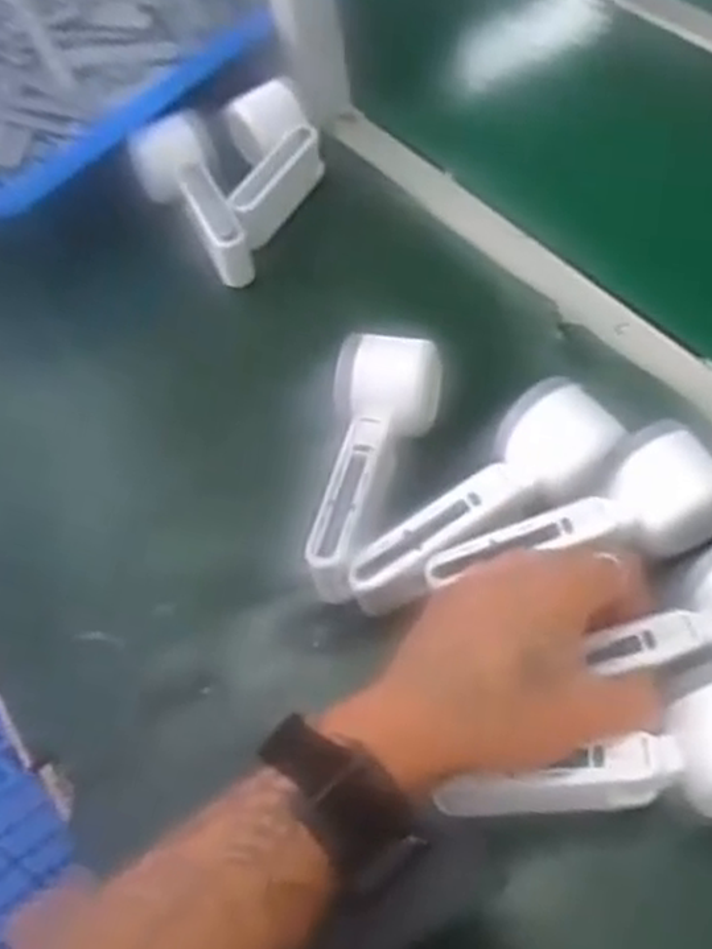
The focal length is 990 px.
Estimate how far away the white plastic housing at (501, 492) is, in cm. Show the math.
Endpoints: (371, 615), (594, 399)
True size: about 16.6 cm
Size in the image = sqrt((594 - 371)^2 + (615 - 399)^2) = 310 px
Depth = focal length * true size / size in the image = 990 * 16.6 / 310 = 53.0 cm
